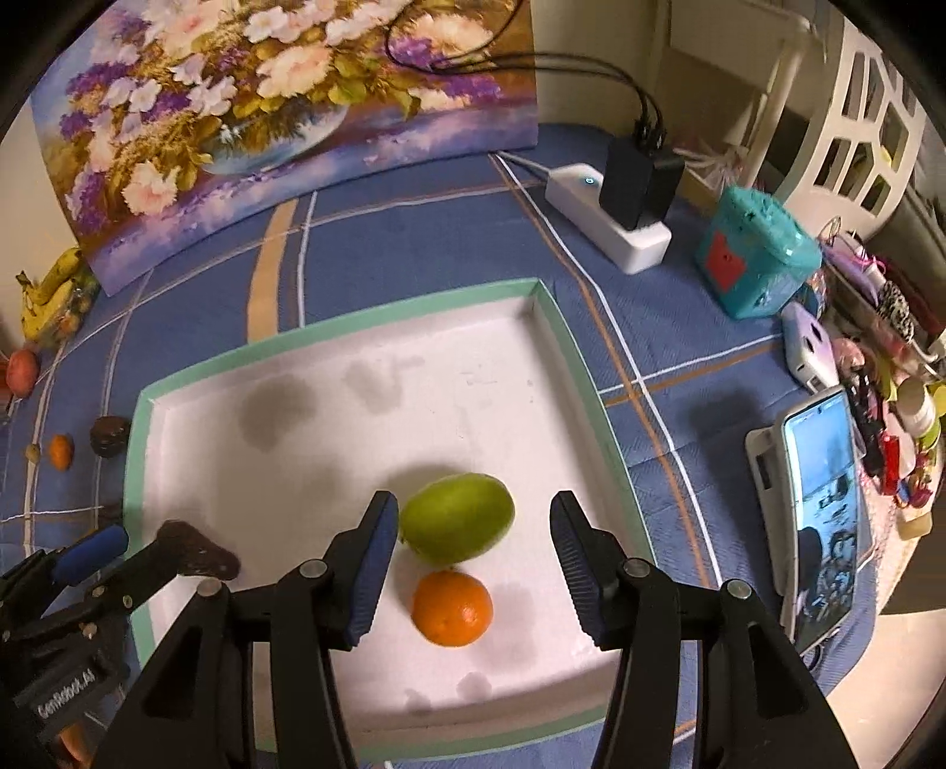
I need the width of the smooth green fruit near column 458, row 516. (in millimetres)
Answer: 49 mm.
Which has more distance from the camera: the power strip near column 573, row 188 or the teal box near column 757, row 255?
Answer: The power strip.
Depth reading at the smooth green fruit near column 458, row 516 in millimetres?
Answer: 142 mm.
